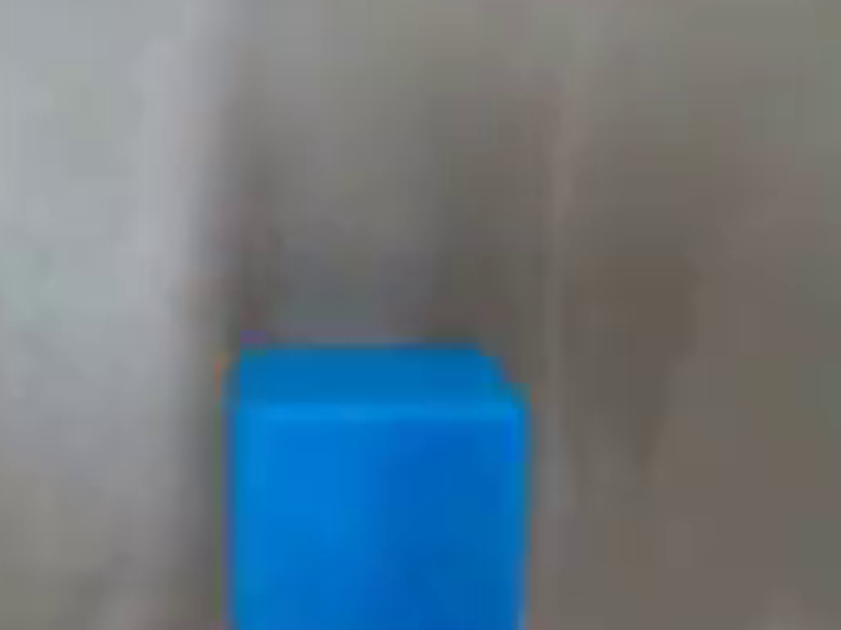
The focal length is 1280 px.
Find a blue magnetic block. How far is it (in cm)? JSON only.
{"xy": [380, 456], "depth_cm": 15.0}
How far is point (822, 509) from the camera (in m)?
0.19
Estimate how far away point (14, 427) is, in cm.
18.5
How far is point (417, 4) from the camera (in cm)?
17.7
